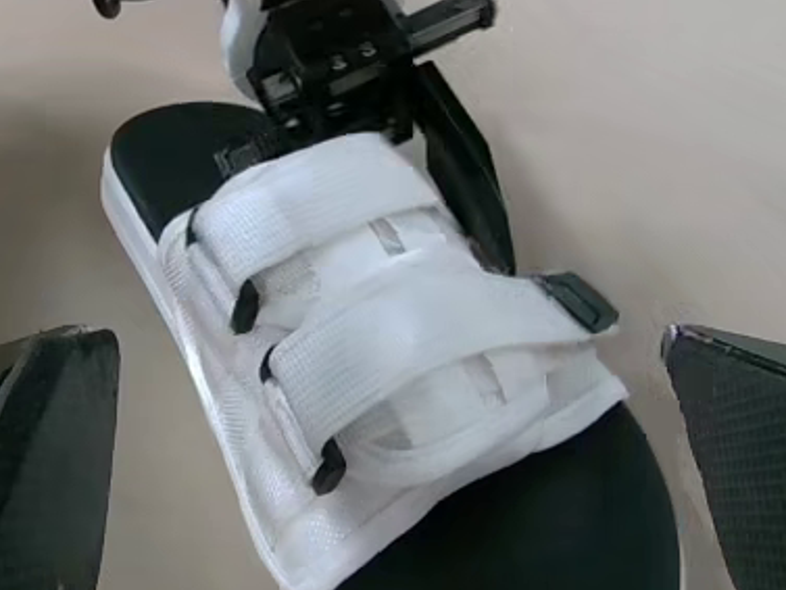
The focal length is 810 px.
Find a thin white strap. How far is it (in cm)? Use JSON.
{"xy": [305, 199], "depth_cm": 18.6}
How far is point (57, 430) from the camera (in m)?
0.075
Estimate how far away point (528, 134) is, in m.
0.349
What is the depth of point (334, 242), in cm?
18.1
